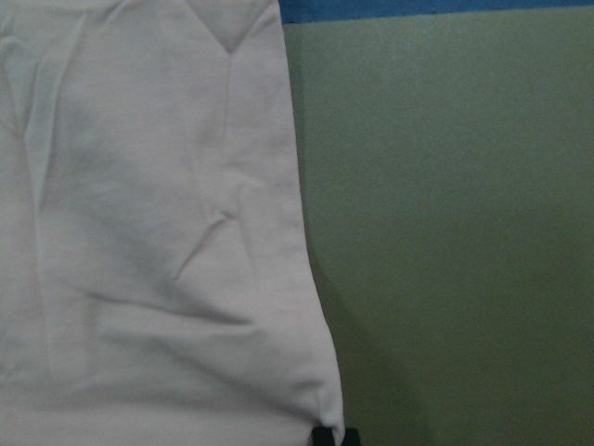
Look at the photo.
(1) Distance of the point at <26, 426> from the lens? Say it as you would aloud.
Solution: one hundred sixty-six millimetres
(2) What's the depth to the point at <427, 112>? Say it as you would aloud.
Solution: one hundred sixty-three millimetres
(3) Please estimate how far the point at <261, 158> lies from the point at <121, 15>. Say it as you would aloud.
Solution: seventy-nine millimetres
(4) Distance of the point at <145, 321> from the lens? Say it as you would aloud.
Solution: one hundred sixty-four millimetres
